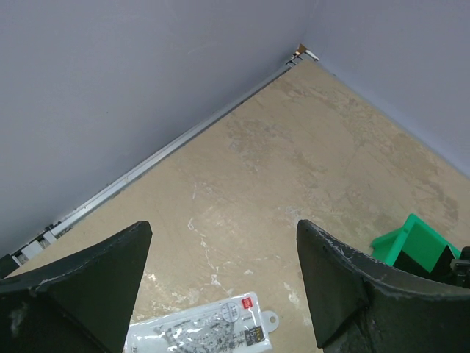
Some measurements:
In a straight line, how far is the white packet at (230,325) from the fingertips? Roughly is fine.
around 27 centimeters
